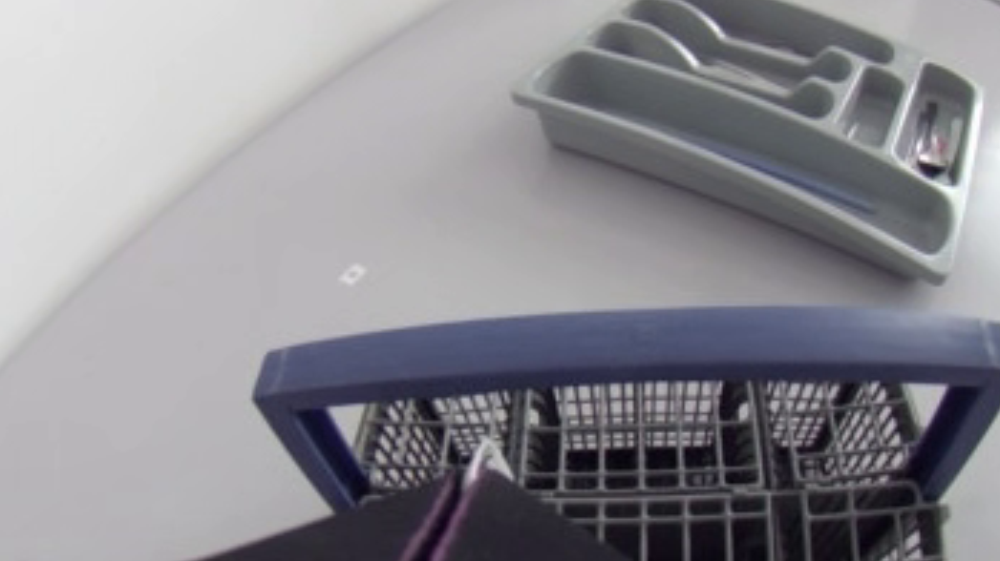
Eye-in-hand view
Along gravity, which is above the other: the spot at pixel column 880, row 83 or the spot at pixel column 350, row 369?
spot at pixel column 350, row 369

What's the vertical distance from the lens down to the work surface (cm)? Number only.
33.7

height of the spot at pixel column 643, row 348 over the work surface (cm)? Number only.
21.6

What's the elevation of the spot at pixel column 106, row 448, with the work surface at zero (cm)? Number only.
0.0

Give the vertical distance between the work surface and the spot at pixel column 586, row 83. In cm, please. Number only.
2.8

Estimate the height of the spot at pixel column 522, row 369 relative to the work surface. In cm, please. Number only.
21.5

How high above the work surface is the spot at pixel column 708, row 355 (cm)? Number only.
21.5

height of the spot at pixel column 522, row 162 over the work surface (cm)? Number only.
0.0

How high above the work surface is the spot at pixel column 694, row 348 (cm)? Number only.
21.5

